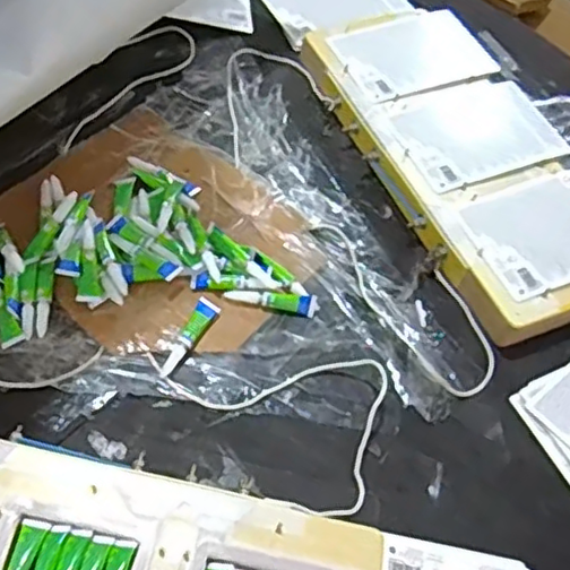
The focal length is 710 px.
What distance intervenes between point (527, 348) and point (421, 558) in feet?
0.76

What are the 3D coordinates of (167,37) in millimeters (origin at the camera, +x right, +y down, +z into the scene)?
(-138, -291, 834)

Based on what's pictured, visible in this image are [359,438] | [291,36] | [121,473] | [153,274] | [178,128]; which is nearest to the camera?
[121,473]

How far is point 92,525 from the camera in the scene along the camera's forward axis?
48.9 cm

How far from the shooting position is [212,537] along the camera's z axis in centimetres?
49.0

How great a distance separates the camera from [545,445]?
2.007 ft

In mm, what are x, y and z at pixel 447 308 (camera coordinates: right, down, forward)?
(152, 22, 678)

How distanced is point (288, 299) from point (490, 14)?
533 millimetres

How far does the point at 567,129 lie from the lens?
844mm

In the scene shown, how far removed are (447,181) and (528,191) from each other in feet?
0.27

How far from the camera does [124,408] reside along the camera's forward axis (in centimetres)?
57.7

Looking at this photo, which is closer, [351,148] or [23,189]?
[23,189]

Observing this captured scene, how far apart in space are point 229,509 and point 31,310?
24.9 centimetres

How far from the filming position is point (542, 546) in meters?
0.56

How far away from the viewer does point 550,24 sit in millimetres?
2376

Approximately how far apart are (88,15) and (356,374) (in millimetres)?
378

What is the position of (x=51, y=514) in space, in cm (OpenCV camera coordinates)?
(-16.5, 16.2, 48.7)

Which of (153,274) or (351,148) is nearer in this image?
(153,274)

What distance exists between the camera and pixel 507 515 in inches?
22.62

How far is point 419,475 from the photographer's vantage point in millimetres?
582

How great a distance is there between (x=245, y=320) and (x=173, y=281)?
7.5cm

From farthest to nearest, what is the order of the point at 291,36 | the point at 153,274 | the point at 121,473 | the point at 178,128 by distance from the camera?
the point at 291,36 → the point at 178,128 → the point at 153,274 → the point at 121,473

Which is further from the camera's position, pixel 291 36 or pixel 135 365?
pixel 291 36
